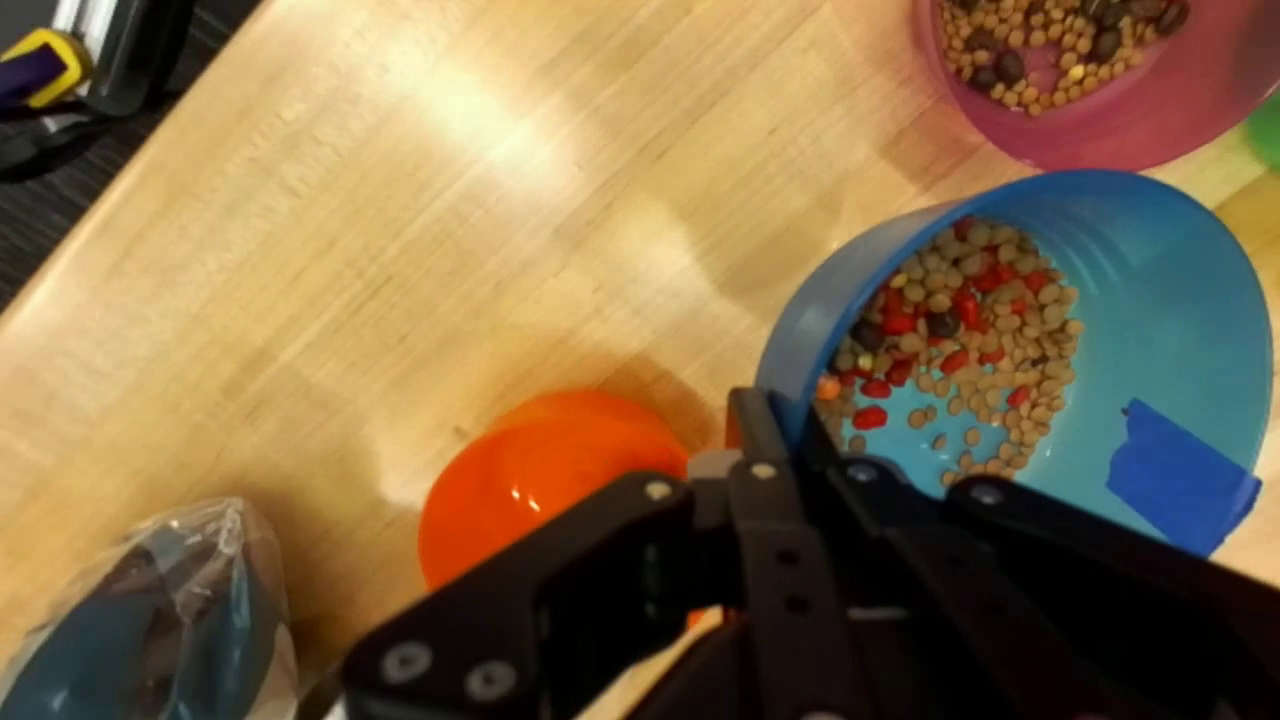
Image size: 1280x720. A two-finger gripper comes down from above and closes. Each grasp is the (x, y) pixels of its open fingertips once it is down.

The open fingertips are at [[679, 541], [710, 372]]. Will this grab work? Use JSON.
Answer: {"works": false, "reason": "slips"}

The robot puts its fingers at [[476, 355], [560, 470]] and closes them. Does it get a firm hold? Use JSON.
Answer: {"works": true}

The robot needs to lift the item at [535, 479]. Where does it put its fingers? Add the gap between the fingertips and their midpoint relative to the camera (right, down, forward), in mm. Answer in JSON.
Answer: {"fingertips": [[586, 529], [607, 358]], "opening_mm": 81, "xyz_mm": [-19, 36, 303]}

